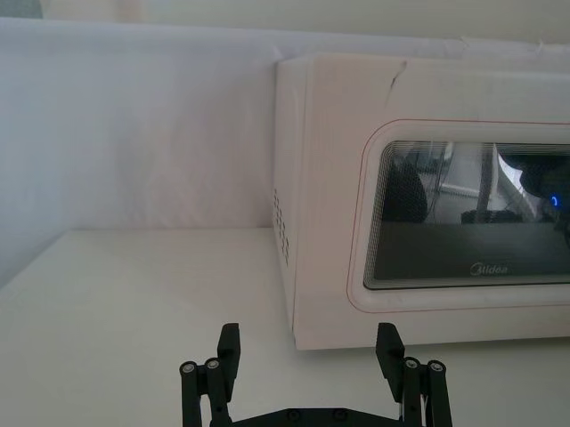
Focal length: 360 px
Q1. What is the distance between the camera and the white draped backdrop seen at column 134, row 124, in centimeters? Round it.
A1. In camera coordinates, the white draped backdrop seen at column 134, row 124 has a depth of 50 centimeters.

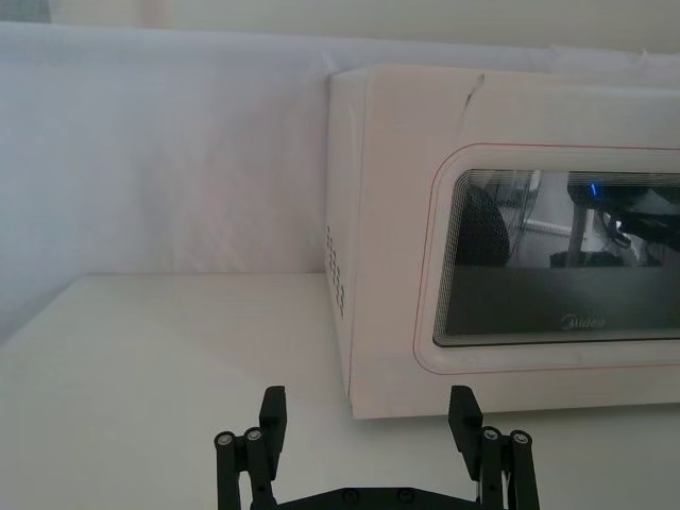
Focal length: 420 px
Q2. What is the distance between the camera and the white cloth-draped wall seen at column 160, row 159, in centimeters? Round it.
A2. In camera coordinates, the white cloth-draped wall seen at column 160, row 159 has a depth of 51 centimeters.

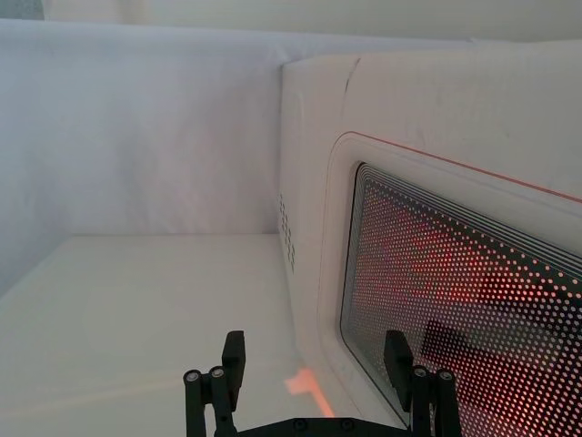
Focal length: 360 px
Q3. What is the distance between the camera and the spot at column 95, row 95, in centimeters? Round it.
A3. In camera coordinates, the spot at column 95, row 95 has a depth of 48 centimeters.

